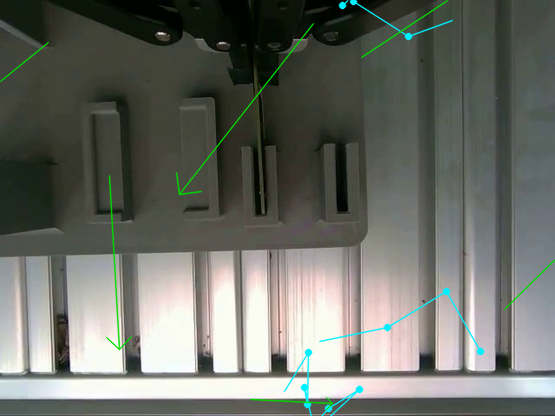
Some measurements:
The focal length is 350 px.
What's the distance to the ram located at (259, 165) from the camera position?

15.3 cm

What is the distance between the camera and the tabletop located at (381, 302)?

18.2 cm

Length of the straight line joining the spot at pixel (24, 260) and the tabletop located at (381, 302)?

19.5 cm

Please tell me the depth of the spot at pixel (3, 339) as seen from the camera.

18.8 cm

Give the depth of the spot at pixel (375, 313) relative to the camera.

18.3 cm

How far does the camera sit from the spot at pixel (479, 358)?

18.2 cm

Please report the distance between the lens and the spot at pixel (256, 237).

17.5 cm

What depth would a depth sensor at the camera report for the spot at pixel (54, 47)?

17.5 cm

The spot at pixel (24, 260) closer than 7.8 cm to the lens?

no

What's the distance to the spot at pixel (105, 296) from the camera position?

18.5 cm

